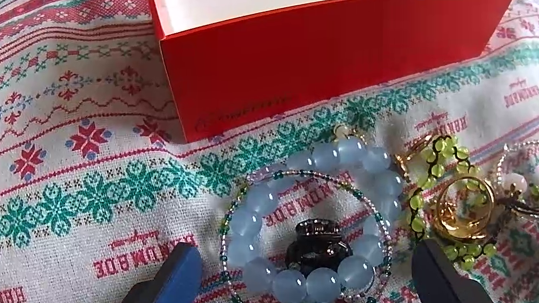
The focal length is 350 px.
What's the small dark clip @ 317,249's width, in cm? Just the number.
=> 2.1
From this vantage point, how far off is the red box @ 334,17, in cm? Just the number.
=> 12.0
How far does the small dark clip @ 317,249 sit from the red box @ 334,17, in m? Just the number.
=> 0.082
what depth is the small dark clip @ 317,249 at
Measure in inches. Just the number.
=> 4.7
